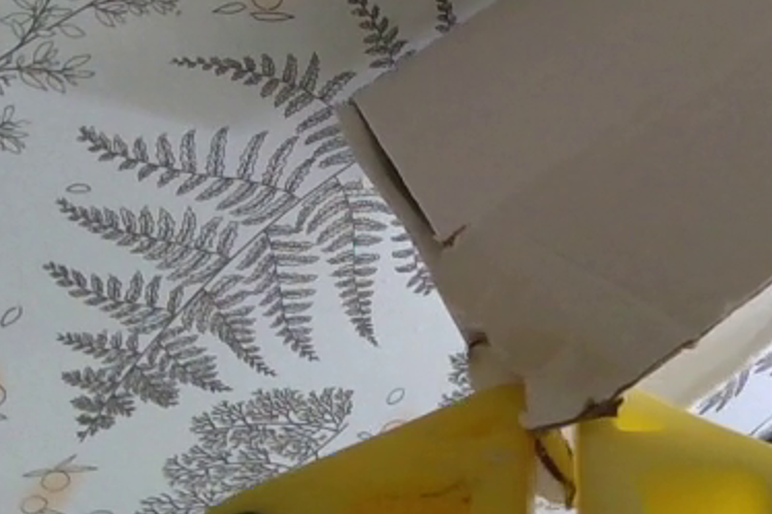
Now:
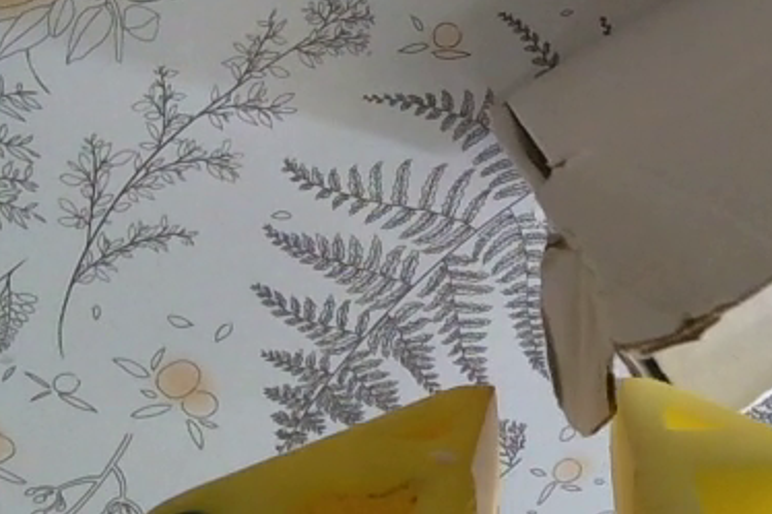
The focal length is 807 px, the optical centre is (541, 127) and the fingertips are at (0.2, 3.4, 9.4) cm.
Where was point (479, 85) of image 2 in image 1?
[304, 49]
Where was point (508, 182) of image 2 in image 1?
[334, 150]
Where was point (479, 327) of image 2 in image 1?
[304, 297]
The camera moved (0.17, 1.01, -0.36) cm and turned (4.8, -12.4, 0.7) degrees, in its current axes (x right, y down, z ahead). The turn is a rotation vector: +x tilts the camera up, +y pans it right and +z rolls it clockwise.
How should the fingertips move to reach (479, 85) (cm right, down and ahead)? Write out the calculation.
Match in image 1: (304, 49)
Lens distortion: small
Corrected for the turn = (304, 49) rotated by (-4.8, 12.4, -0.7) degrees = (485, 121)
Parallax in y = 121 - 85 = 36 px
Pixels from centre = 121 - 127 = -6 px
Depth = (focal length * move down - pixels from centre * move ahead) / parallax = (807 * 1.01 - (-6) * (-0.36)) / 36 = (815.07 - 2.16) / 36 = 812.91 / 36 = 22.6 cm
Right of the camera = (x - centre x) * depth / focal length = (479 - 541) * 22.6 / 807 = -1.7 cm
Down from the camera = (y - centre y) * depth / focal length = (85 - 127) * 22.6 / 807 = -1.2 cm
From the fingertips = (right, down, depth) - fingertips = (-1.7, -1.2, 22.6) - (0.2, 3.4, 9.4) = (-1.9, -4.6, 13.2) cm
Between the fingers? no
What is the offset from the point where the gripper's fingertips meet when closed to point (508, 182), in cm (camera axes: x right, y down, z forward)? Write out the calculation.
Match in image 1: (334, 150)
Lens distortion: small
Corrected for the turn = (334, 150) rotated by (-4.8, 12.4, -0.7) degrees = (513, 218)
Parallax in y = 218 - 182 = 36 px
Pixels from centre = 218 - 127 = 91 px
Depth = (focal length * move down - pixels from centre * move ahead) / parallax = (807 * 1.01 - 91 * (-0.36)) / 36 = (815.07 - (-32.76)) / 36 = 847.83 / 36 = 23.6 cm
Right of the camera = (x - centre x) * depth / focal length = (508 - 541) * 23.6 / 807 = -1.0 cm
Down from the camera = (y - centre y) * depth / focal length = (182 - 127) * 23.6 / 807 = 1.6 cm
From the fingertips = (right, down, depth) - fingertips = (-1.0, 1.6, 23.6) - (0.2, 3.4, 9.4) = (-1.2, -1.8, 14.2) cm
Between the fingers? no
